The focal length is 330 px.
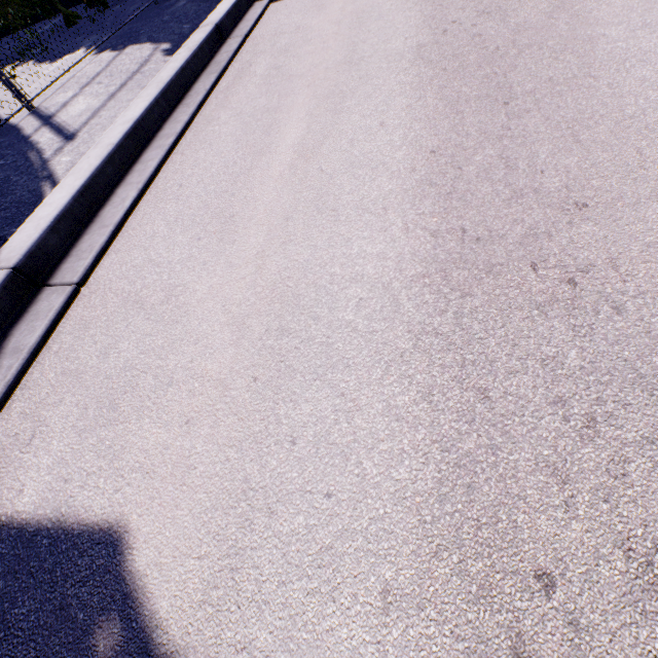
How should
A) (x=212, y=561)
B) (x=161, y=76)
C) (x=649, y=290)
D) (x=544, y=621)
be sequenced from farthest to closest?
1. (x=161, y=76)
2. (x=649, y=290)
3. (x=212, y=561)
4. (x=544, y=621)

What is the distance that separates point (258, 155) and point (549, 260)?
261 centimetres

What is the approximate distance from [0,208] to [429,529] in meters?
5.66

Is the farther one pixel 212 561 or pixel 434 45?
pixel 434 45

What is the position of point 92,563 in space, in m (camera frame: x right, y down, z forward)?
(-1.06, 1.05, 1.47)

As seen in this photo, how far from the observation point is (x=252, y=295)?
6.98 ft

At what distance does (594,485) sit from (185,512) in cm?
166

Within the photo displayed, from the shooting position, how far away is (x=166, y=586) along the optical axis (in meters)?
1.35

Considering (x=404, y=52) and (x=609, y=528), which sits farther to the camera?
(x=404, y=52)

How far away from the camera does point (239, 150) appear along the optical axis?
10.7ft

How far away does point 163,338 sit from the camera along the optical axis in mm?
2109

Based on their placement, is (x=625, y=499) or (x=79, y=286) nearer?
(x=625, y=499)

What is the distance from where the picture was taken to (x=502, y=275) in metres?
1.76

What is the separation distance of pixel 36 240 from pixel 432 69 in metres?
3.86

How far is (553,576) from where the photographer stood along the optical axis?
1090 mm

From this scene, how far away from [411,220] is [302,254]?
2.46ft

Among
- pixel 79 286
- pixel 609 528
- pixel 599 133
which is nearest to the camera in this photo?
pixel 609 528

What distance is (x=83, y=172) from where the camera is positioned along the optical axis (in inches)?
124

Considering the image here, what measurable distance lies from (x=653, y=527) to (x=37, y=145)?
7.28 meters

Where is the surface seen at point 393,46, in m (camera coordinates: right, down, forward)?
(0.72, -3.17, 3.69)

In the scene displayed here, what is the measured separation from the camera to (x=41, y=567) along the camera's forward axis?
4.97ft

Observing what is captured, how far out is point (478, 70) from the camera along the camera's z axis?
2.96m

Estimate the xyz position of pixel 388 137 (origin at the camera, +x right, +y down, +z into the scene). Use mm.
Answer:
(492, -1595, 2736)
